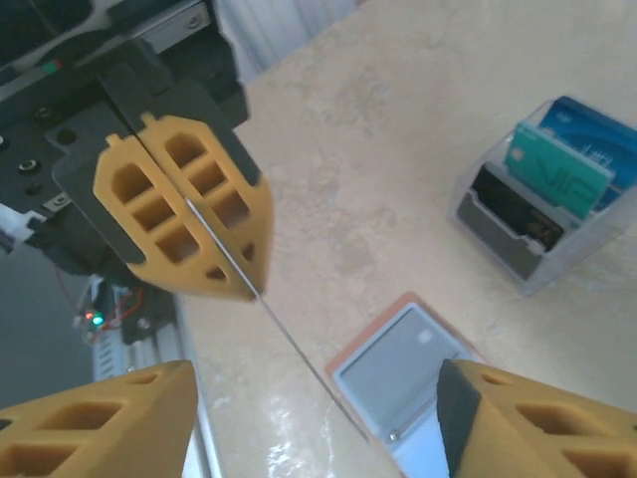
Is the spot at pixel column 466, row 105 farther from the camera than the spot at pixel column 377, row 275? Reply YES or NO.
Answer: YES
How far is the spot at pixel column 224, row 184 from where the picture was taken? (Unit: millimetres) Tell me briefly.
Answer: 125 mm or so.
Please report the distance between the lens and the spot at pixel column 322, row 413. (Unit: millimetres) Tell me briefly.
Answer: Roughly 332 mm from the viewpoint.
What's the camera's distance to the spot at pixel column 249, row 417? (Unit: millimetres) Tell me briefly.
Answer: It's 356 mm away.
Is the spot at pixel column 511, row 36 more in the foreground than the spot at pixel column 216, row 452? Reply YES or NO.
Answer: NO
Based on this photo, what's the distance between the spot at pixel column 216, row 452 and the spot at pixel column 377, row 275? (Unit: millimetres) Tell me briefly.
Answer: They're about 218 mm apart.
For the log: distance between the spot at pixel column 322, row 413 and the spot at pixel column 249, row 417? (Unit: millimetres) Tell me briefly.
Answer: About 72 mm, straight-line.
